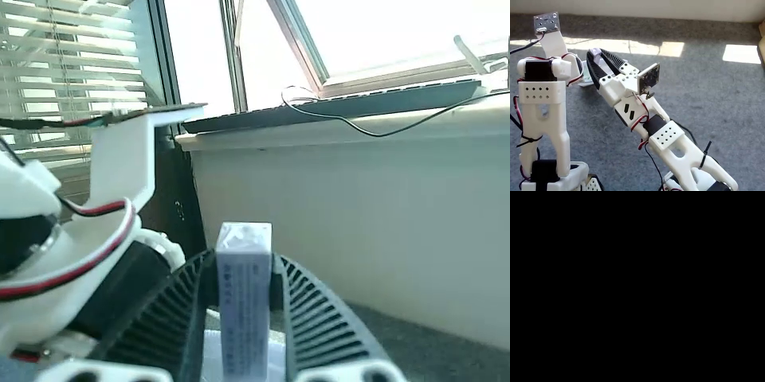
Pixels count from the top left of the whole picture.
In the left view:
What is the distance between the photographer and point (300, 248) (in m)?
0.57

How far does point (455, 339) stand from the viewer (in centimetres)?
42.4

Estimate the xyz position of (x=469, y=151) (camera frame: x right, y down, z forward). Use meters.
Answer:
(0.207, -0.040, 0.366)

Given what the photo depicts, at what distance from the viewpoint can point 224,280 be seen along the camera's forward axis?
0.12m

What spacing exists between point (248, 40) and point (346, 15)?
8.88 inches

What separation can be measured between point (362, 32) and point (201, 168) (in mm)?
469

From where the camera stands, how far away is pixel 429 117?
357 millimetres

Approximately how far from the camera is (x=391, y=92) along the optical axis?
39.1cm

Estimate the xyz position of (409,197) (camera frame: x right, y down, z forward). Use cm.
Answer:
(17.0, 0.8, 42.5)

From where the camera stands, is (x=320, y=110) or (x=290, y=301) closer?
(x=290, y=301)

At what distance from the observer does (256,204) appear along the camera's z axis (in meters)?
0.62

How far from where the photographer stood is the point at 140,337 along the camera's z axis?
84 mm

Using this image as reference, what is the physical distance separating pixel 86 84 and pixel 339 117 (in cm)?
46.4

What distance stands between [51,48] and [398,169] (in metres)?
0.57

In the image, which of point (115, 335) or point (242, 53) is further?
point (242, 53)

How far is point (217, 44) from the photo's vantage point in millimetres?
752

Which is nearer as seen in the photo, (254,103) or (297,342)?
(297,342)
